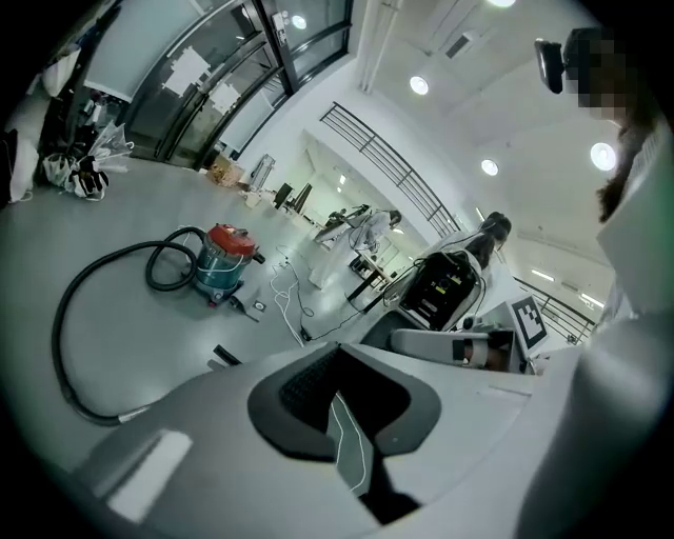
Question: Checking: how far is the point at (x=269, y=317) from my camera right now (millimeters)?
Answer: 1152

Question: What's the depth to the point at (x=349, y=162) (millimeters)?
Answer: 4253

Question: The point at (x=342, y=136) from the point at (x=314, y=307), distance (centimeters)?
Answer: 492.4

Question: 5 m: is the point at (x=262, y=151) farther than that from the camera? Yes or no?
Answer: No

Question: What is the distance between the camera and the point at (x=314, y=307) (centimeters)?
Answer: 175.3

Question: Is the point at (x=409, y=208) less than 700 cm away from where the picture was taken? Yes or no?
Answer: Yes

